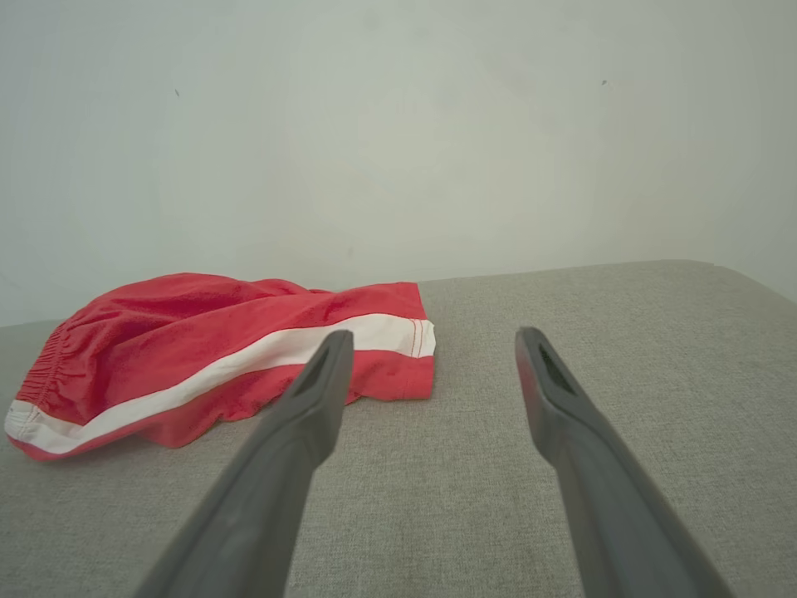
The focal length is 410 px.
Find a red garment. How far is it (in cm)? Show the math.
Position in the image: (184, 350)
Edges: (19, 392), (424, 311)
Apparent size = sqrt((424 - 19)**2 + (392 - 311)**2) = 413 px
True size ~ 28.1 cm
Distance from the camera = focal length * true size / apparent size = 410 * 28.1 / 413 = 27.9 cm
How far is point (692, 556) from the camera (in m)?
0.055
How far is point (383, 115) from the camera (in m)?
0.549
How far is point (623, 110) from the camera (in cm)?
54.9
